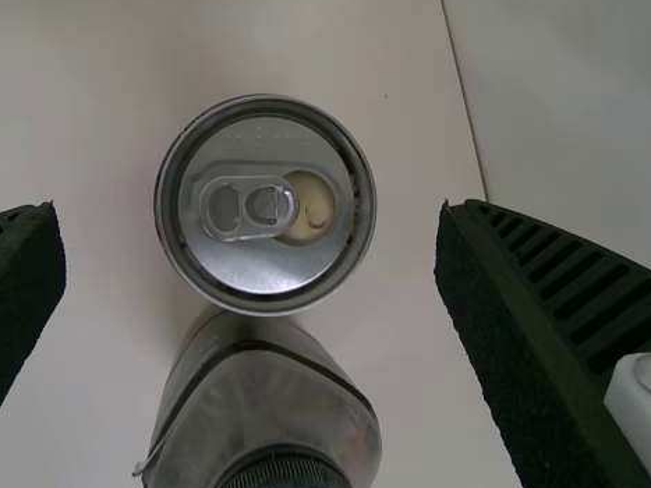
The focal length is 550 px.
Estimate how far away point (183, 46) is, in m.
0.281
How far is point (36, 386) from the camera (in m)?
0.269
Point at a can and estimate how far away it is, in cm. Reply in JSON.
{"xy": [265, 186], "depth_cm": 13.4}
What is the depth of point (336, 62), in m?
0.293
